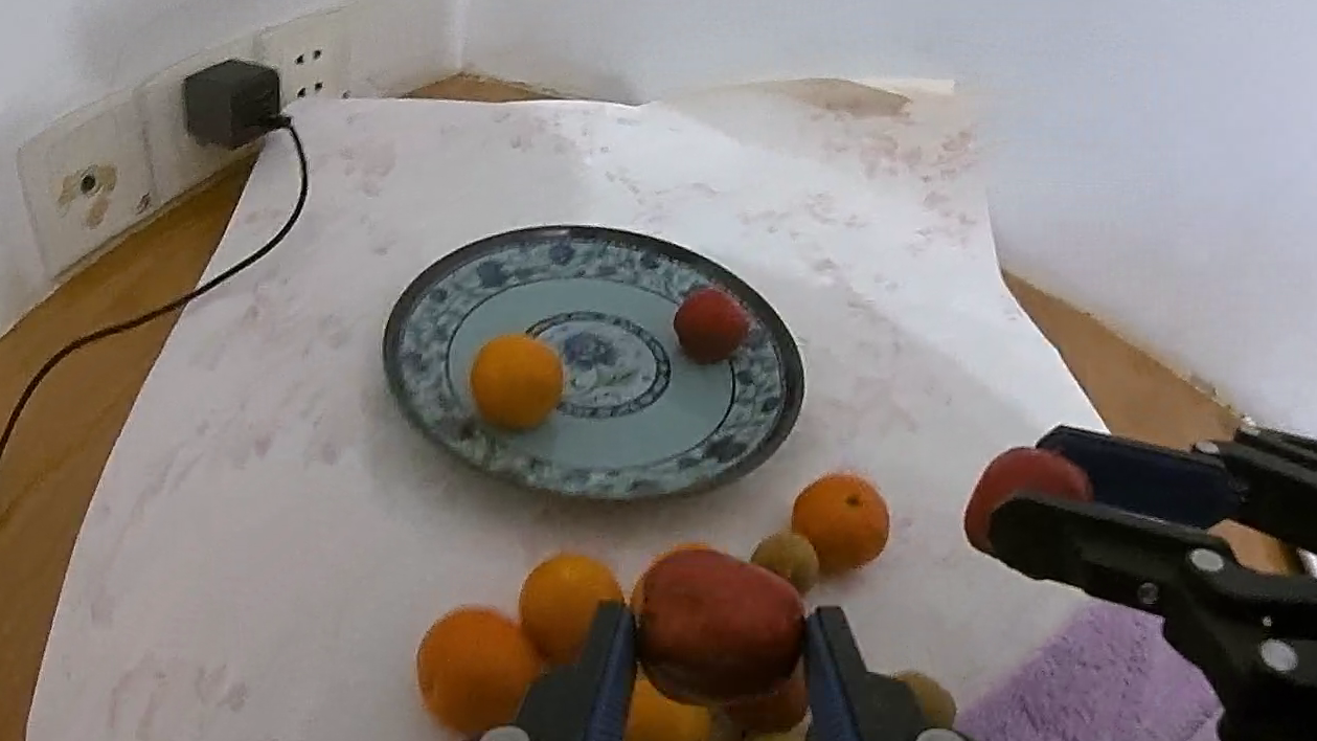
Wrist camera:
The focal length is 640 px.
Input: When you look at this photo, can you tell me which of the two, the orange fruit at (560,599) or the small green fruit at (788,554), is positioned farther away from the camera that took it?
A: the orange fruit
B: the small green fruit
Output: B
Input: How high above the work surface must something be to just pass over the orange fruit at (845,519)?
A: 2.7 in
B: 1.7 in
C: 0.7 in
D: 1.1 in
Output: D
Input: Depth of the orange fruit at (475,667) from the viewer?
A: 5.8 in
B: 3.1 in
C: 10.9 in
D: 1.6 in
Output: A
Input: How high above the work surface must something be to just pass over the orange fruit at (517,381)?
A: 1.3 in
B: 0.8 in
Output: A
